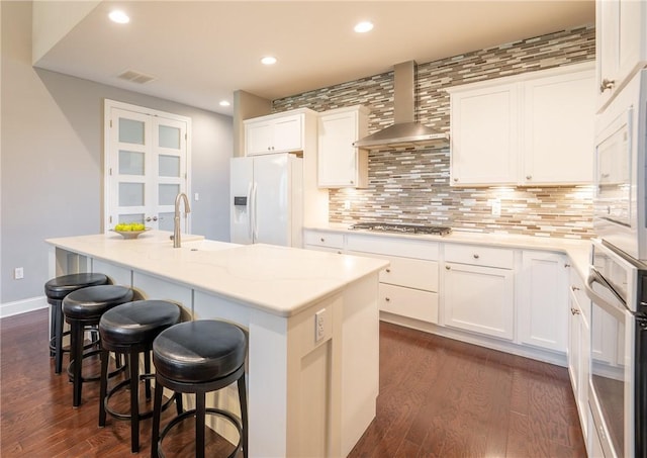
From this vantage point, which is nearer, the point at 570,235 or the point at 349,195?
the point at 570,235

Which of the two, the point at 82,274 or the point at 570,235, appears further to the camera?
the point at 570,235

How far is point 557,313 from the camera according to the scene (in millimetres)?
2428

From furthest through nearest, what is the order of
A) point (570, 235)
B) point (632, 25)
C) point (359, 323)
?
point (570, 235), point (359, 323), point (632, 25)

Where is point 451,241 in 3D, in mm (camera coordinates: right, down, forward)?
(1097, 104, 2826)

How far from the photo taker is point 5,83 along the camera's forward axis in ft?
11.1

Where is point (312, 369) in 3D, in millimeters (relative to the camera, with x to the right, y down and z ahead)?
(-42, 553, 1297)

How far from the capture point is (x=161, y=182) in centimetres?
481

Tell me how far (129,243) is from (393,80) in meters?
3.09

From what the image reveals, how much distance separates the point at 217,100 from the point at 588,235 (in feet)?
15.3

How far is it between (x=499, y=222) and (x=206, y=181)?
4329 mm

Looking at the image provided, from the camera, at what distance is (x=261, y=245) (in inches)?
97.8

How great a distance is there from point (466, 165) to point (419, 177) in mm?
633

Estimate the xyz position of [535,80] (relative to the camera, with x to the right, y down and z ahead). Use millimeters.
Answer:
(1695, -1190, 2637)

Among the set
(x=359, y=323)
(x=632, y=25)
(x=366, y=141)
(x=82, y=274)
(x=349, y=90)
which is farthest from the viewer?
(x=349, y=90)

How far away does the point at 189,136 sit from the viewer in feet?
16.8

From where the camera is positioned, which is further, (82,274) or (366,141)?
(366,141)

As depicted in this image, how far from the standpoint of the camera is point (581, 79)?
2467mm

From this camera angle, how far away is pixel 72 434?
1.73m

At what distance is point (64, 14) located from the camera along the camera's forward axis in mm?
2963

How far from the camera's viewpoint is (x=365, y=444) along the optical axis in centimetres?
168

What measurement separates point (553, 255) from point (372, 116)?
2.39 metres

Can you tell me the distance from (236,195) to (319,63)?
5.98 feet
